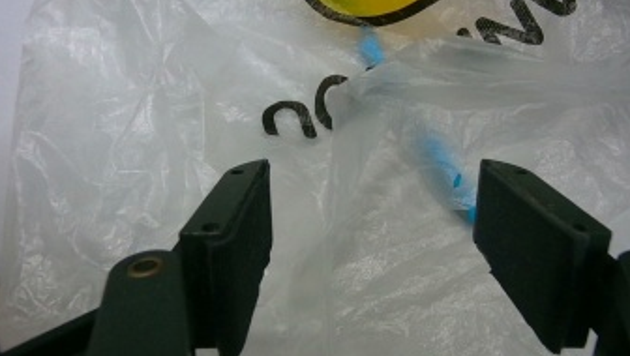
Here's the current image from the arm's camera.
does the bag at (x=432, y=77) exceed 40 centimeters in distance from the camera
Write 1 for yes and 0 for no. 0
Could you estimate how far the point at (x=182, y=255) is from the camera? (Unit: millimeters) 72 millimeters.
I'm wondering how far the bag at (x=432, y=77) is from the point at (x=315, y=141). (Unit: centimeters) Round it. 7 centimeters.
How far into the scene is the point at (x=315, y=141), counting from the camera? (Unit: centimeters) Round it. 20 centimeters.
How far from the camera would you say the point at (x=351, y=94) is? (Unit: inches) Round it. 8 inches.
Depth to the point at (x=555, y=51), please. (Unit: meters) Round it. 0.22 meters.
